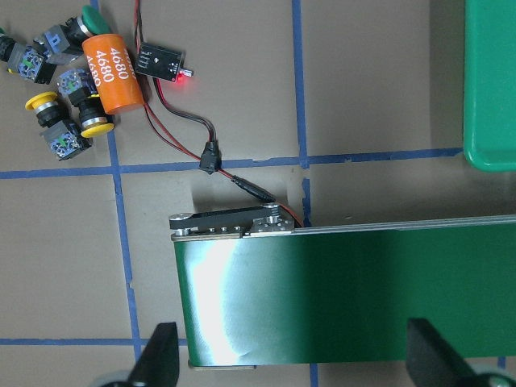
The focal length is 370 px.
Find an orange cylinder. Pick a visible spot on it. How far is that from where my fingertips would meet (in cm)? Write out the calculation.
Where the fingertips would meet: pixel (289, 328), depth ≈ 16.0 cm
Orange cylinder: pixel (106, 54), depth ≈ 42.1 cm
Forward = object depth − fingertip depth = 42.1 − 16.0 = 26.1 cm
Right of the fingertips ≈ -18.7 cm
Down from the fingertips ≈ -21.5 cm
Total distance = √(forward² + right² + down²) = √(26.1² + (-18.7)² + (-21.5)²) = 38.6 cm
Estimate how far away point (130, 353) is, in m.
0.521
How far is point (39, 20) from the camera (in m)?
0.464
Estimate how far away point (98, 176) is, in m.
0.483
